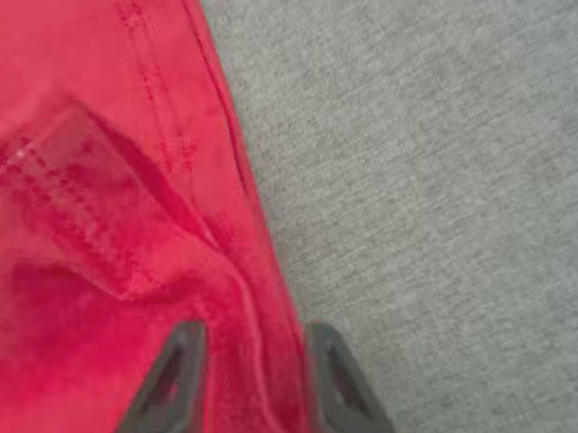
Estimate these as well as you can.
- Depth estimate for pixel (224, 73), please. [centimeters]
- 15 centimeters
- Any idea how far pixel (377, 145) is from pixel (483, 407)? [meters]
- 0.06 meters
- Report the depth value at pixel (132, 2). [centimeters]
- 16 centimeters
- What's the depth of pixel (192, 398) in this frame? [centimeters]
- 8 centimeters
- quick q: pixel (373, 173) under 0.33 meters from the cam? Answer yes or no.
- yes
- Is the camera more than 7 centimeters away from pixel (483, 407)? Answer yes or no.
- yes
